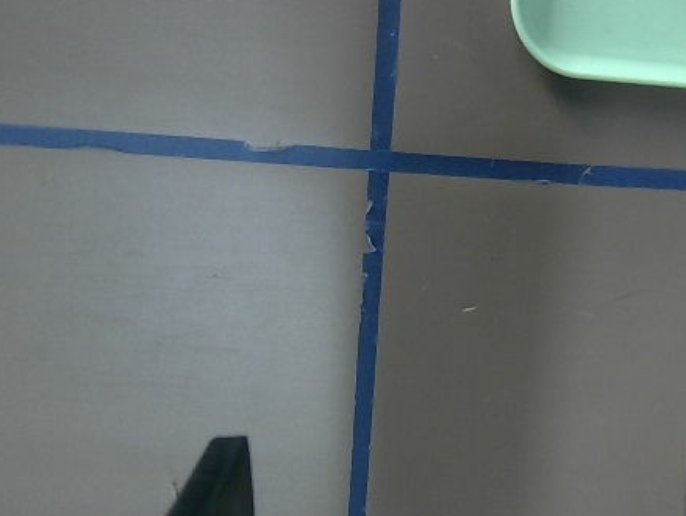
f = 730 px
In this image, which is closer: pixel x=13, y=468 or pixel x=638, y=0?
pixel x=638, y=0

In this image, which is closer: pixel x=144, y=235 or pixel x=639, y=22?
pixel x=639, y=22

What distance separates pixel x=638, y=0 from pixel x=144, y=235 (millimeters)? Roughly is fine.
~254 millimetres

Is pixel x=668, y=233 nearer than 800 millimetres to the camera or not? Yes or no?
yes

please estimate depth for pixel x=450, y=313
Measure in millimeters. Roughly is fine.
~370 millimetres

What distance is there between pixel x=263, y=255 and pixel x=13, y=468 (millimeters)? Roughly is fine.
~189 millimetres

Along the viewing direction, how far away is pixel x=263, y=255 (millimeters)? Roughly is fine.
~366 millimetres

